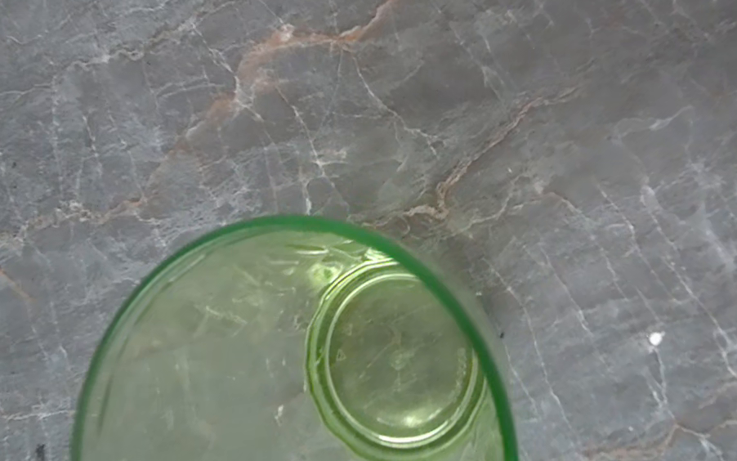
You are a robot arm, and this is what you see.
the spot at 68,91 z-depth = 9 inches
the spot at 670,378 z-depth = 6 inches
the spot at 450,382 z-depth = 7 inches
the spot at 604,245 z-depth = 7 inches
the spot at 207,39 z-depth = 8 inches
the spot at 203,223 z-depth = 8 inches
